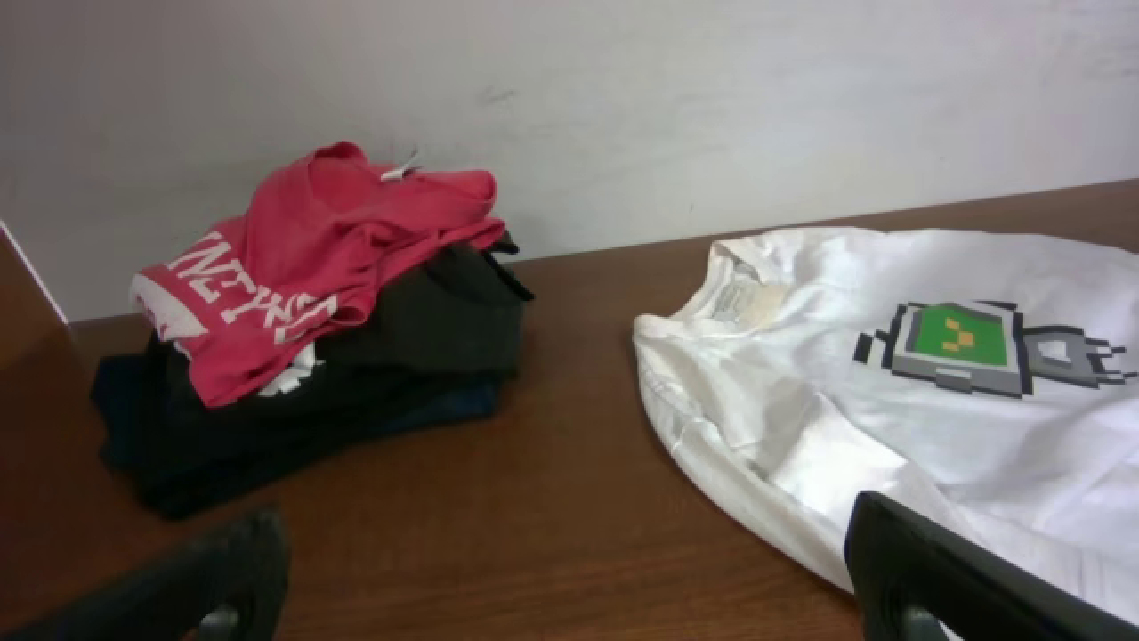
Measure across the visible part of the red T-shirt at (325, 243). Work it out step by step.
True size: about 20.9 cm
Edges: (170, 339), (440, 173)
Size in the image = sqrt((440 - 170)^2 + (339 - 173)^2) = 317 px
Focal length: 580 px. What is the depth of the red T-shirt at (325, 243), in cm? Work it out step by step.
Depth = focal length * true size / size in the image = 580 * 20.9 / 317 = 38.2 cm
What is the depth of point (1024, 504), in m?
0.283
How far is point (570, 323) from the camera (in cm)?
50.3
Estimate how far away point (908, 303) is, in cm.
45.1
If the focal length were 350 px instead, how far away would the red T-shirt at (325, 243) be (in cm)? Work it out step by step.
Depth = focal length * true size / size in the image = 350 * 20.9 / 317 = 23.1 cm
